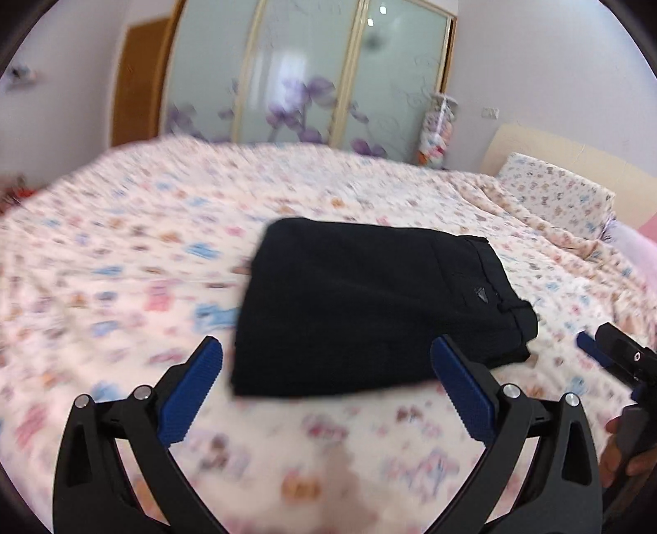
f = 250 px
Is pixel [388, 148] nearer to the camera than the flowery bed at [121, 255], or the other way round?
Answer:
flowery bed at [121, 255]
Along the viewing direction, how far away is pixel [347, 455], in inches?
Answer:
5
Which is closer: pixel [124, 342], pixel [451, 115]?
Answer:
pixel [124, 342]
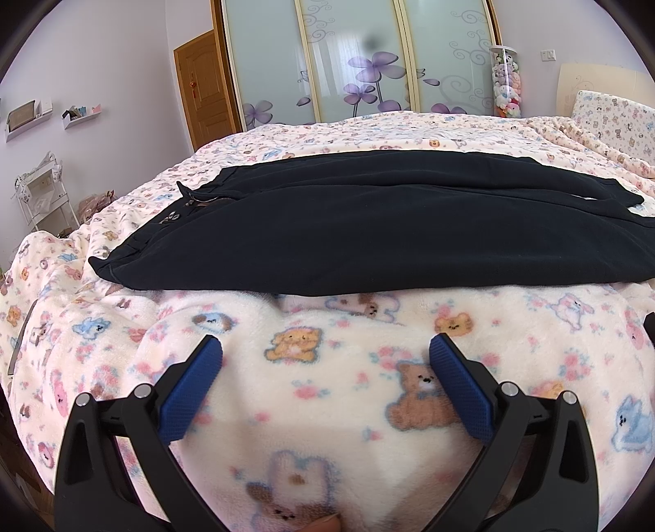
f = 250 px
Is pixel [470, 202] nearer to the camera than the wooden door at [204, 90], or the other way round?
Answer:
pixel [470, 202]
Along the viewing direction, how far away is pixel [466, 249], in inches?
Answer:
6
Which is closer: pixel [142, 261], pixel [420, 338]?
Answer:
pixel [420, 338]
